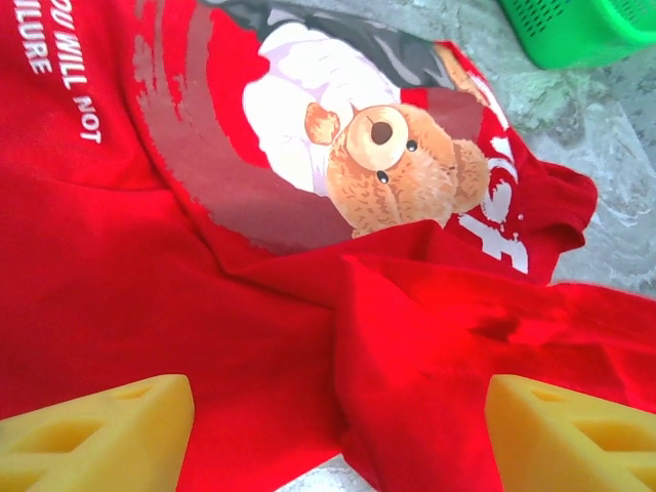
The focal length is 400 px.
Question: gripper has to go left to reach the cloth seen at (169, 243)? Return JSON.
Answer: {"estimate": true}

